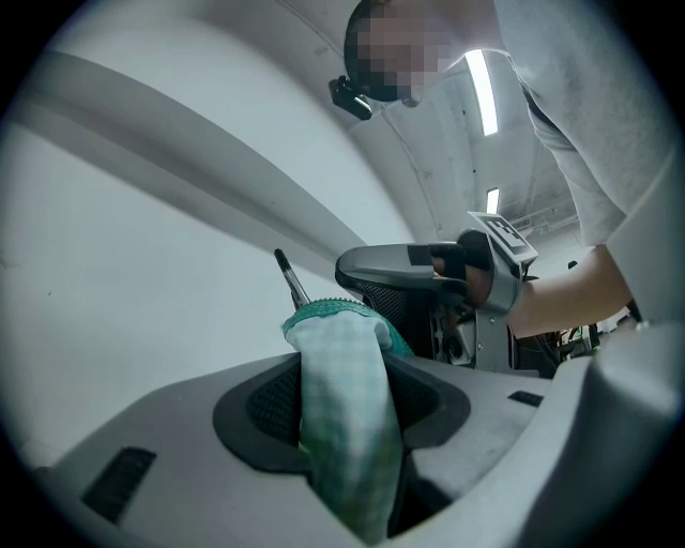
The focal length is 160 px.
**Question:** Tell me the distance from the camera to the spot at column 309, row 329. Use centimetres. Return JSON.
**Answer:** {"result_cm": 10.1}

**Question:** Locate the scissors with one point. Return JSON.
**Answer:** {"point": null}

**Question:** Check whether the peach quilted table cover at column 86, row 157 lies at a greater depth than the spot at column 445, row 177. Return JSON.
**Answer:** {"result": null}

